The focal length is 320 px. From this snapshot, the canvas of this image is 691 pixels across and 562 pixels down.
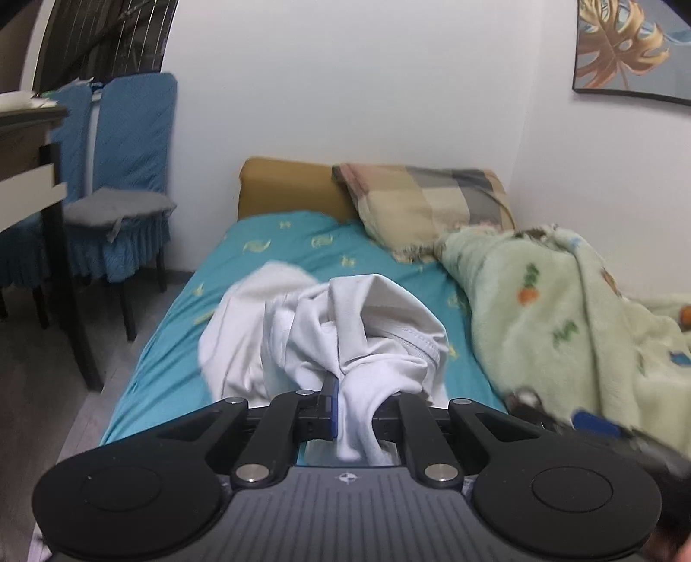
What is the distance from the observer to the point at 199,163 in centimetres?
107.4

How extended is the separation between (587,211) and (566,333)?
75.6cm

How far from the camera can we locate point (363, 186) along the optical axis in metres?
0.969

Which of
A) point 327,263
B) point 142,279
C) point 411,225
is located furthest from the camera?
point 142,279

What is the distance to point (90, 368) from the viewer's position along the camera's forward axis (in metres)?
0.663

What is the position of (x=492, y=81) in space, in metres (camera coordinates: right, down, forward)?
(0.600, -0.916, 1.022)

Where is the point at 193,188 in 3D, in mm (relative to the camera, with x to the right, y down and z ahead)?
(-620, -442, 1118)

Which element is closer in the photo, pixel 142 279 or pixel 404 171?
pixel 404 171

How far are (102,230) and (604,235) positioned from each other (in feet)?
5.074

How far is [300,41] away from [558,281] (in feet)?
3.798

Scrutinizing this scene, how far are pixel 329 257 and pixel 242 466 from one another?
0.724 meters

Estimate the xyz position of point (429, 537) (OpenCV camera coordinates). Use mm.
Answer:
(13, 39, 41)

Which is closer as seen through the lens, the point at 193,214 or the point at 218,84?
the point at 218,84

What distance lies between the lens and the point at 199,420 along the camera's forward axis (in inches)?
3.17

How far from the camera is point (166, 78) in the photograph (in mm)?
855

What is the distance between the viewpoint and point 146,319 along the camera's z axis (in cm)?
106.1

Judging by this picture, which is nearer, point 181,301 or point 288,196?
point 181,301

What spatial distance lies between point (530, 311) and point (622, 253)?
61.7 centimetres

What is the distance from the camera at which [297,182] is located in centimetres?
102.5

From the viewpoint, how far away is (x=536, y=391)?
400mm

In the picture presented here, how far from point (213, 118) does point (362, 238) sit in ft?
2.473

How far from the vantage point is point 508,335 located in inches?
19.23

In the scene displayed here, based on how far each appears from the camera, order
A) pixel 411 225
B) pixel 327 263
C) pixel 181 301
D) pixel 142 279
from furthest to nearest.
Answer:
pixel 142 279, pixel 411 225, pixel 327 263, pixel 181 301
